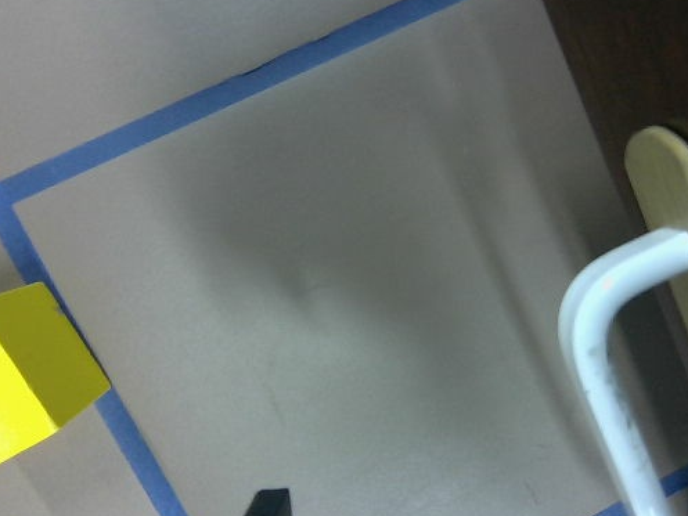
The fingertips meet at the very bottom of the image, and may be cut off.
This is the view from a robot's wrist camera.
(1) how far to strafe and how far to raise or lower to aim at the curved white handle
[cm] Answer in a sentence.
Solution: The end effector points straight at the curved white handle after shifting 4.4cm right and 6.1cm up.
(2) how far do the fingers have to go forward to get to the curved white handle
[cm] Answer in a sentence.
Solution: The forward distance from the fingertips along the tool axis to the curved white handle is 0.5cm.
